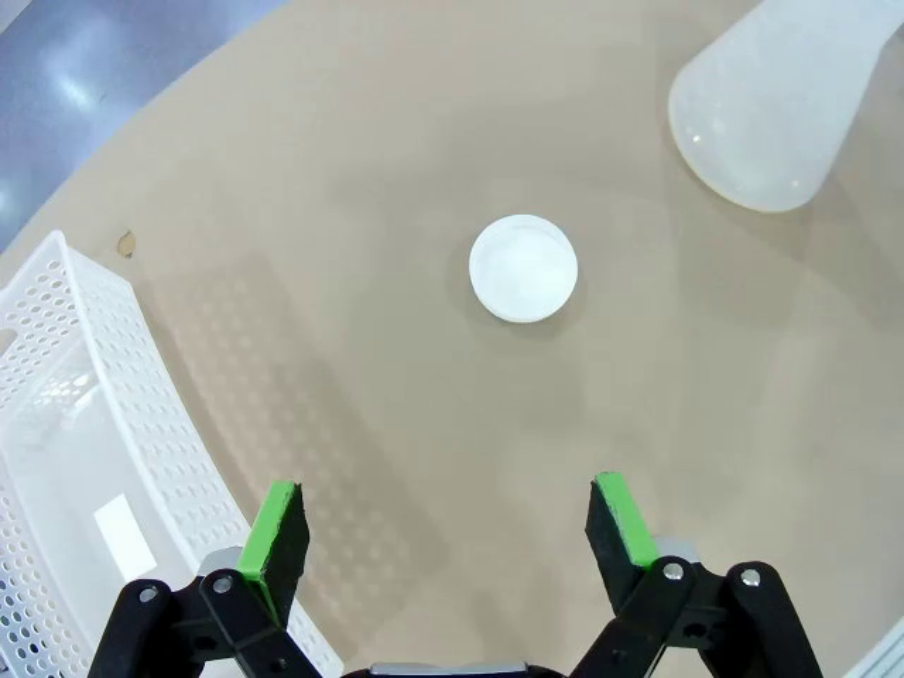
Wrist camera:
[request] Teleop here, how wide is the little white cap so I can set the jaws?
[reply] approx. 2.1 inches
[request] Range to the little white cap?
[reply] approx. 9.8 inches
